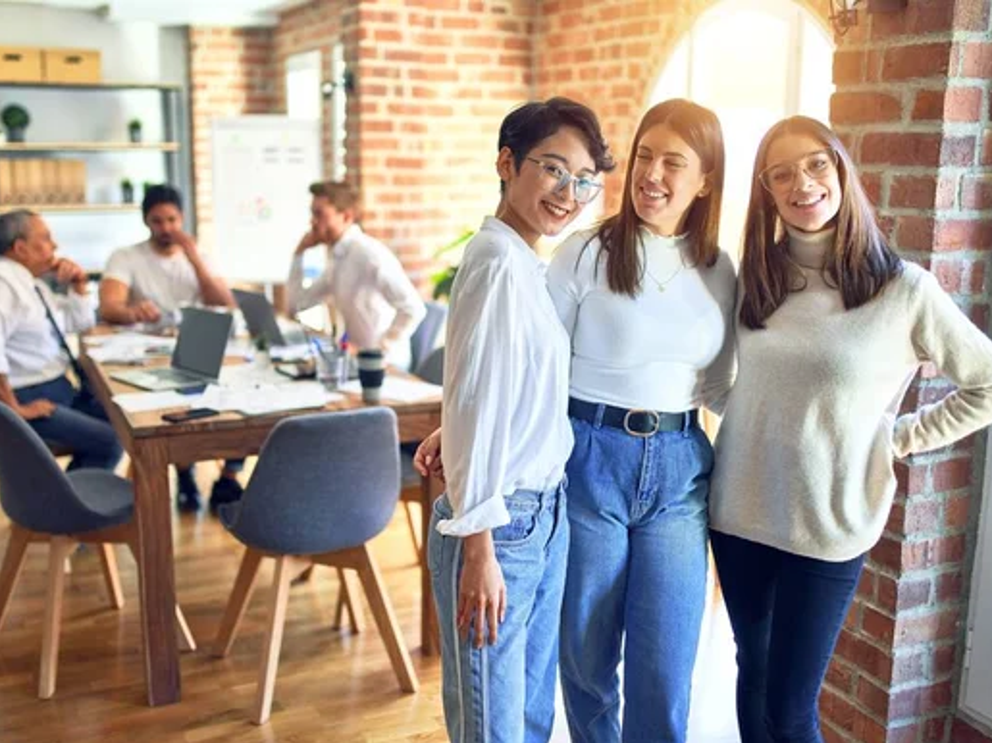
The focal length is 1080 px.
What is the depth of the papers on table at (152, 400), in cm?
322.7
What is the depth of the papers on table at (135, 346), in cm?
422.3
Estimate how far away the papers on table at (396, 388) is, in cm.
341.7
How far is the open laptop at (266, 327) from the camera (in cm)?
425.8
